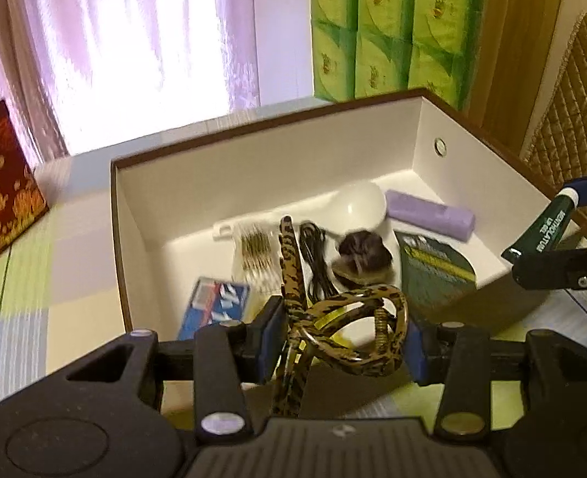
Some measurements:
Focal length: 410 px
1. From the camera, how far is the white scoop at pixel [359, 202] in inches?
16.8 inches
2. What's the camera depth reading for the blue packet at pixel [217, 301] in inches?
13.1 inches
3. In this picture, how far from the camera is the checked worktop at pixel [5, 297] in inches?
14.9 inches
4. Depth of the surface at [357, 87] from the viewer in inches?
23.2 inches
5. Which sits further from the lens, the dark green lip gel tube at pixel [543, 231] or the surface at [119, 22]?
the surface at [119, 22]
6. quick check: the lilac packet at pixel [432, 217] or the green packet at pixel [434, 268] closer to cam?
the green packet
7. What's the distance to the surface at [478, 379] from the camera position in inches?
2.9 inches
